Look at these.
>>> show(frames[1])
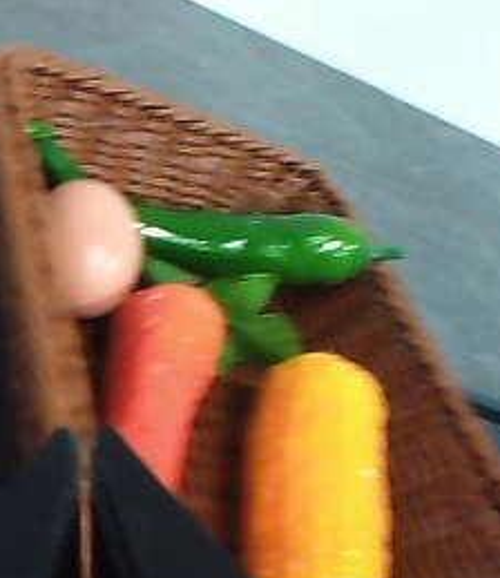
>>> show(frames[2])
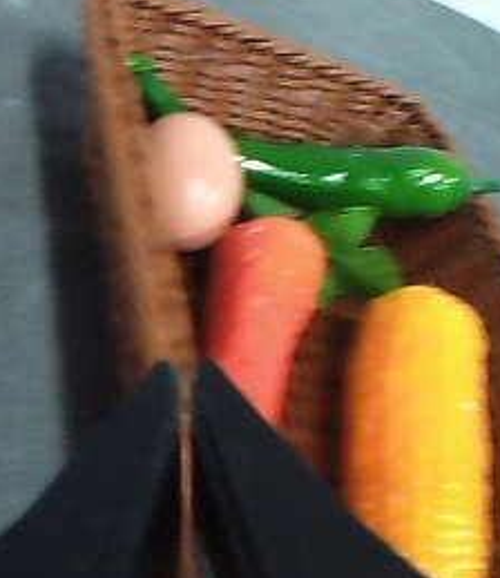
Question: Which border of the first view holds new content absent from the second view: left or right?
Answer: Right.

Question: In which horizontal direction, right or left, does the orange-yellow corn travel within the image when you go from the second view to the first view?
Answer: Left.

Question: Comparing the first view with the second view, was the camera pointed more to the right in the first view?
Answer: Yes.

